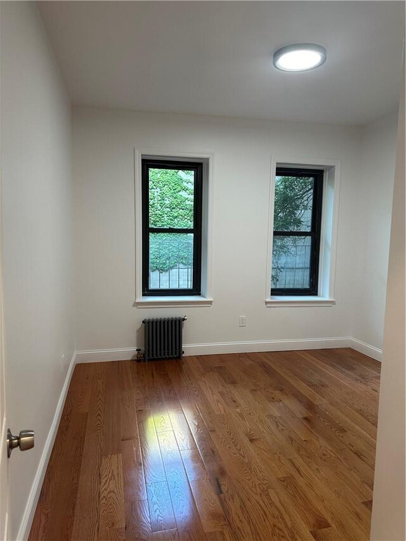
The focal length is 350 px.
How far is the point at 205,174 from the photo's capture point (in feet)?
13.0

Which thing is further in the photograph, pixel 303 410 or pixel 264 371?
pixel 264 371

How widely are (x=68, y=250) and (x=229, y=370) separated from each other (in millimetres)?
1980

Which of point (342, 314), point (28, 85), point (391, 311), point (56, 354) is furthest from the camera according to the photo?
point (342, 314)

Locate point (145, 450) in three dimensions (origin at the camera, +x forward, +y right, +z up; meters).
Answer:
(2.24, -0.37, -1.15)

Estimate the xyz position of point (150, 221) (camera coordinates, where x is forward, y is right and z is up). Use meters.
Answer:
(3.93, -0.59, 0.55)

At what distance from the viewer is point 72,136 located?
11.5ft

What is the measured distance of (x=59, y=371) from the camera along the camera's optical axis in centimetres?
262

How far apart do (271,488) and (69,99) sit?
3513 millimetres

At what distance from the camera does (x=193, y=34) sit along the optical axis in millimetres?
2188

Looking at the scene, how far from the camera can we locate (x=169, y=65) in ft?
8.50

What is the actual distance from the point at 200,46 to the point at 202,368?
2.83m

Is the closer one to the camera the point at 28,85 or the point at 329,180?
the point at 28,85

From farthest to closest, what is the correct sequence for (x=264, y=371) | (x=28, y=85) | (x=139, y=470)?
(x=264, y=371) → (x=139, y=470) → (x=28, y=85)

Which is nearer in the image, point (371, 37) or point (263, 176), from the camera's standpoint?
point (371, 37)

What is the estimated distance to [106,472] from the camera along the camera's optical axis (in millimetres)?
2016

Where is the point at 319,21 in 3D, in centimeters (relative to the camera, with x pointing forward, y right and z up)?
(203, 67, 144)

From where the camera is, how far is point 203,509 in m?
1.76

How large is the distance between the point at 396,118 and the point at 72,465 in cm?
414

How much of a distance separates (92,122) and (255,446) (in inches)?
128

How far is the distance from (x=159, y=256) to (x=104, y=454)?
225 cm

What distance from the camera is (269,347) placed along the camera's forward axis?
13.7ft

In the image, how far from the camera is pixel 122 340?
150 inches
